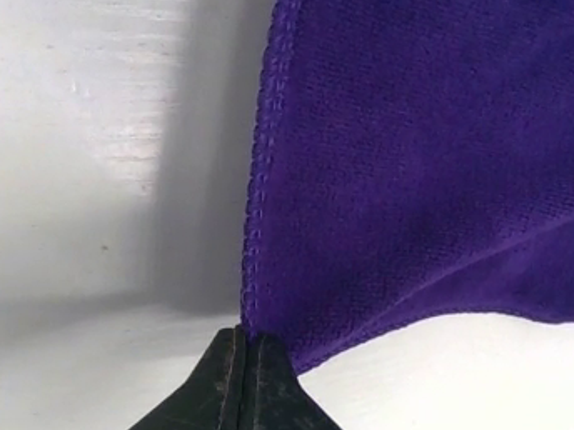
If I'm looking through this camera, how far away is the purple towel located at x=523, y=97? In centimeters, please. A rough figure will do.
17 centimeters
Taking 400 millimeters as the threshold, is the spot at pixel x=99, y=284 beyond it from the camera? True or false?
false
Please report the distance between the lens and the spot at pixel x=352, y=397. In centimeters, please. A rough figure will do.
20 centimeters
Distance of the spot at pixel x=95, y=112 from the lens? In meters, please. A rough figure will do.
0.14 meters
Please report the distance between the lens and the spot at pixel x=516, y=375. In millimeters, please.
237 millimeters
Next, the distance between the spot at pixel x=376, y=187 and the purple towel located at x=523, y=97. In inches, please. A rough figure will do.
2 inches
